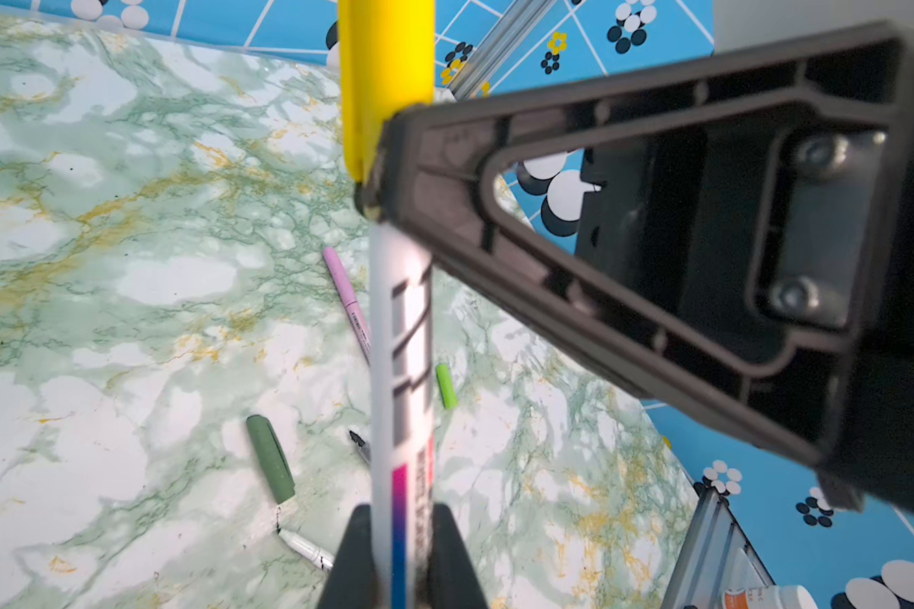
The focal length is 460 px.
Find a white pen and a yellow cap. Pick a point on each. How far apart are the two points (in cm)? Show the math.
White pen: pixel (399, 346), depth: about 6.7 cm
Yellow cap: pixel (392, 11), depth: about 6.3 cm
Difference in the image plane: about 4.3 cm
Depth difference = 6.7 - 6.3 = 0.4 cm
Total distance = sqrt(difference in the image plane^2 + depth difference^2) = sqrt(4.3^2 + 0.4^2) = 4.3 cm
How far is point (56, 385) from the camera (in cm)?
27.1
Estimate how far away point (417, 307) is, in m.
0.067
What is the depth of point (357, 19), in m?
0.066
